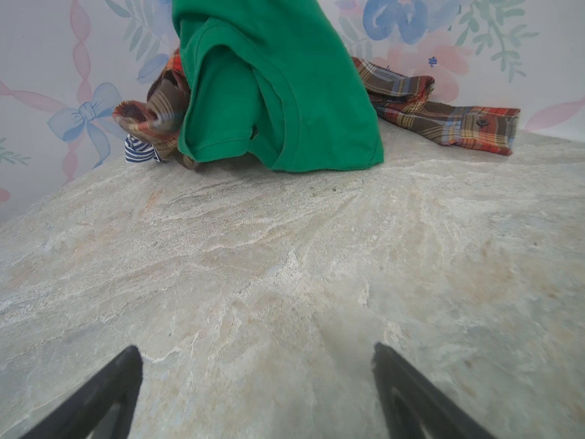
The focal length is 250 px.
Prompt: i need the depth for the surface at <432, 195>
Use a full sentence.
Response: From the viewpoint of this photo, the surface at <432, 195> is 12.3 inches away.

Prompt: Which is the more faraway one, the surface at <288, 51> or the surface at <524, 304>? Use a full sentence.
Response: Of the surface at <288, 51> and the surface at <524, 304>, the one farther from the camera is the surface at <288, 51>.

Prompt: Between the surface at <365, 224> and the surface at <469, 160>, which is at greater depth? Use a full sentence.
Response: Of the surface at <365, 224> and the surface at <469, 160>, the one sitting further away is the surface at <469, 160>.

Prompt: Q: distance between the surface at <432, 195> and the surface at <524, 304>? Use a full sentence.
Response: A straight line from the surface at <432, 195> to the surface at <524, 304> would be 5.0 inches long.

